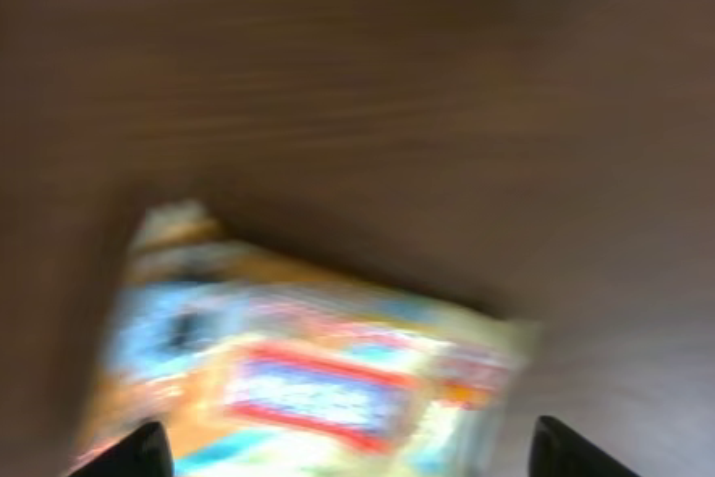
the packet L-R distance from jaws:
left 17 millimeters
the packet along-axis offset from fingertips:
132 millimeters
